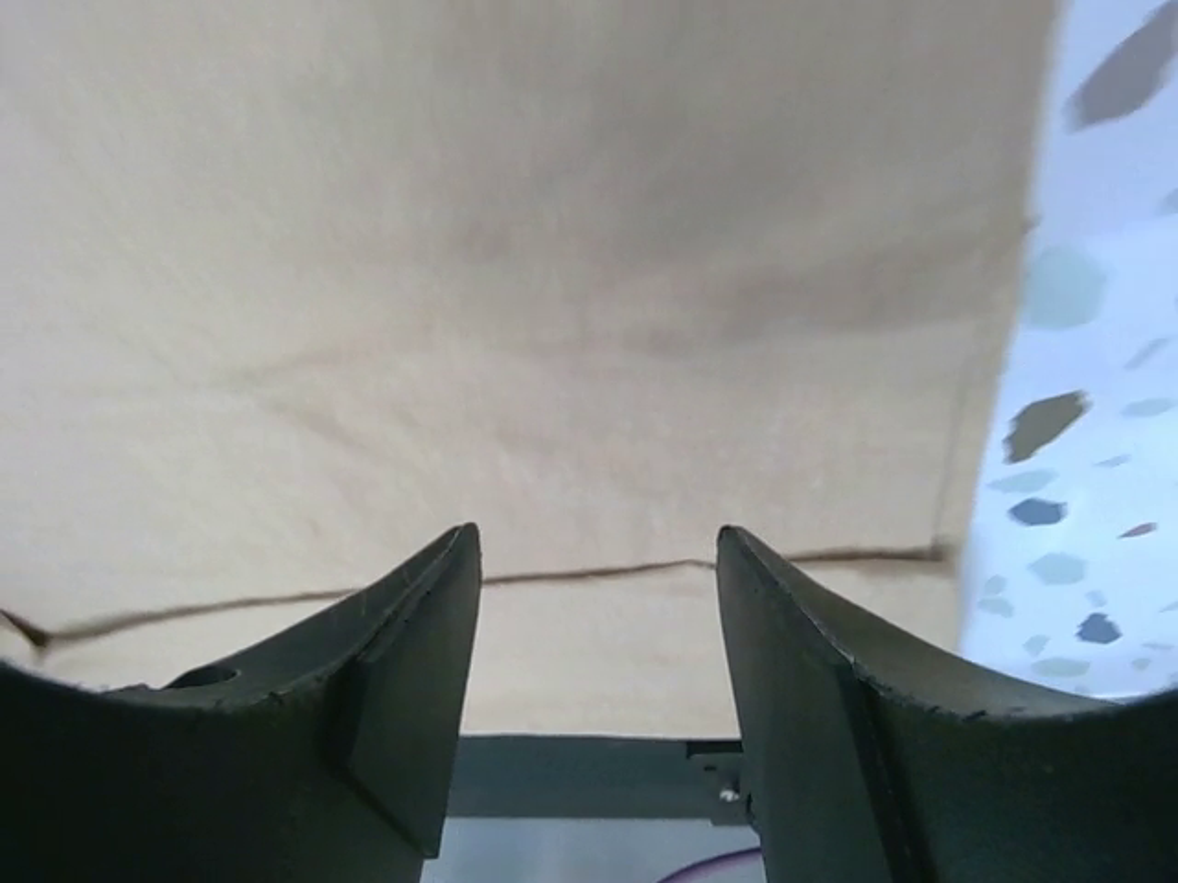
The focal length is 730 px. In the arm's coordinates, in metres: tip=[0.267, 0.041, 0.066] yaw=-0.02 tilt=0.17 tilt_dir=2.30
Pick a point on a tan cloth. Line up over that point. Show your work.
Tan cloth: pixel (602, 280)
Going straight down, the gripper lands at: (625, 368)
Gap right in the image ≈ -0.006 m
Gap up in the image ≈ 0.027 m
Image right, in the arm's axes = (cos(yaw), sin(yaw)) = (cos(-0.02), sin(-0.02)) = (1.000, -0.020)
Image up, in the arm's axes = (-sin(yaw), cos(yaw)) = (0.020, 1.000)
Move = gap right × image right + gap up × image up = -0.006 × (1.000, -0.020) + 0.027 × (0.020, 1.000) = (-0.005, 0.027) m
Goal = tip + move = (0.267, 0.041) + (-0.005, 0.027) = (0.262, 0.068) m
Length of the move = √((-0.005)² + 0.027²) = 0.027 m
Lined up before the move (within 0.02 m)? 0.027 ≥ 0.02, so no
